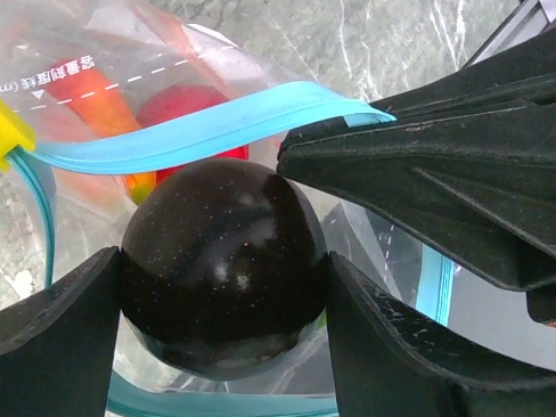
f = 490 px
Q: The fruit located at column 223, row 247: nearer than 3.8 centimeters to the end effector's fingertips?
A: Yes.
